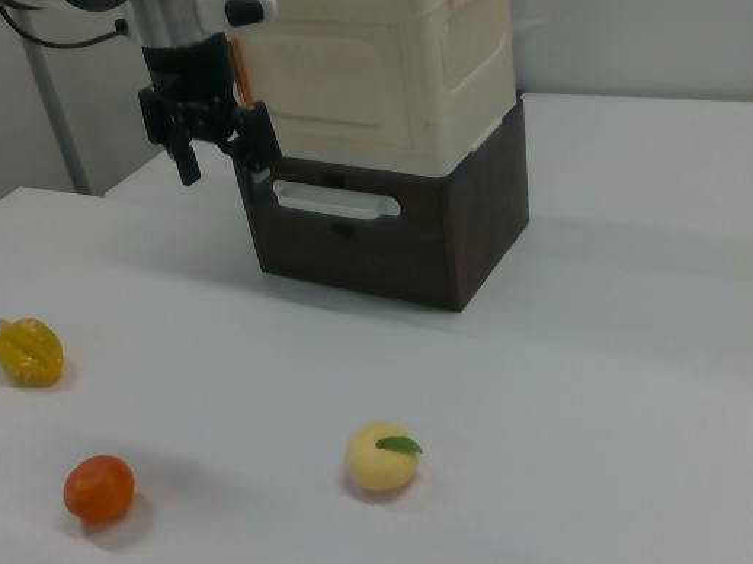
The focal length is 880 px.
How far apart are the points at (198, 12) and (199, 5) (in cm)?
0.7
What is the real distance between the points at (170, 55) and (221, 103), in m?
0.062
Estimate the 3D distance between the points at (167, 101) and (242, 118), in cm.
7.0
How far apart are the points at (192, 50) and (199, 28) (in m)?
0.029
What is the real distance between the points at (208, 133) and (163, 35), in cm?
10.5
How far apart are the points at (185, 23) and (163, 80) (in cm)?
6.2
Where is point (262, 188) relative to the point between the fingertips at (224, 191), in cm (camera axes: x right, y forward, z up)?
4.4, -3.9, -0.1
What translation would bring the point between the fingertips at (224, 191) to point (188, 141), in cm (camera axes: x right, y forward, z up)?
-3.7, 0.0, 5.0
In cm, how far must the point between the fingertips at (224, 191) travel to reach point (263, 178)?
6.2
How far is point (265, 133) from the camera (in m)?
0.813
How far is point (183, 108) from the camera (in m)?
0.834
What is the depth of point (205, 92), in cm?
79.1
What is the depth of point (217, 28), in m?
0.761
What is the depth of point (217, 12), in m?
0.753
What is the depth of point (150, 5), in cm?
73.4
